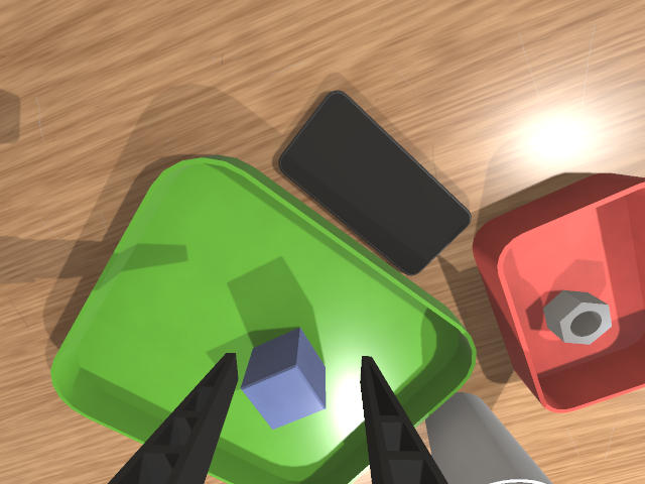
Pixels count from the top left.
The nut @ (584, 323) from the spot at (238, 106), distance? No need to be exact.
Approx. 33 centimetres
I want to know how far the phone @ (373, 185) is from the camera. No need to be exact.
Approx. 23 centimetres
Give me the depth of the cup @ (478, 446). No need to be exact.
Approx. 24 centimetres
